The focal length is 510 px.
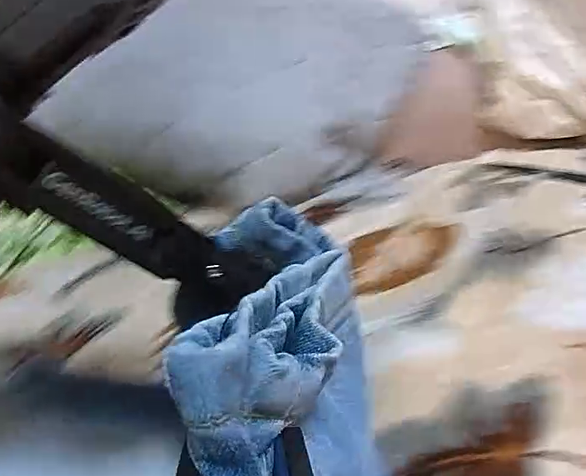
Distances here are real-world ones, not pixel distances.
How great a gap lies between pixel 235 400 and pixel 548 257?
1.307ft

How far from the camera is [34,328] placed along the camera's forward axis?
437mm

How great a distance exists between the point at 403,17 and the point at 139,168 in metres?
0.423

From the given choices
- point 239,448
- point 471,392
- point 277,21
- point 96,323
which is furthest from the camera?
point 277,21

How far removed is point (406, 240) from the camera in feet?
1.619

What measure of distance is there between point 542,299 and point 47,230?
56.3cm

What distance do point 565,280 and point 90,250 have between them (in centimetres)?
52.2

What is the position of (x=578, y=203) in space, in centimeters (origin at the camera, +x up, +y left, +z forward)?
(4.7, -31.7, 50.7)

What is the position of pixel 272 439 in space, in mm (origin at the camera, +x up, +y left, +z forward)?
(-46, 4, 111)

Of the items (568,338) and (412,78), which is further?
(412,78)

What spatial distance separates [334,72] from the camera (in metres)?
0.613

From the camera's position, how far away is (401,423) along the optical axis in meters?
0.254

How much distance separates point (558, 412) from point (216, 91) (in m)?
0.500

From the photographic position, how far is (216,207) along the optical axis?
645 millimetres

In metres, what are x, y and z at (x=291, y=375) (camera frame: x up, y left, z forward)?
(-0.034, 0.000, 0.123)

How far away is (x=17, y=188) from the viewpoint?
4.67 inches

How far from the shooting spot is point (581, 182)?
0.560 meters

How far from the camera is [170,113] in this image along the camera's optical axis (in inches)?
23.51

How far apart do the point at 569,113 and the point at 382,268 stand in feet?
1.383

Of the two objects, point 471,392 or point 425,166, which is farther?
point 425,166

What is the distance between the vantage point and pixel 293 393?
12.1 centimetres

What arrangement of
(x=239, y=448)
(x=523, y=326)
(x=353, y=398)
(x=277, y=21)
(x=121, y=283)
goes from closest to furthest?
(x=239, y=448) < (x=353, y=398) < (x=523, y=326) < (x=121, y=283) < (x=277, y=21)

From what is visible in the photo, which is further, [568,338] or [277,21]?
[277,21]
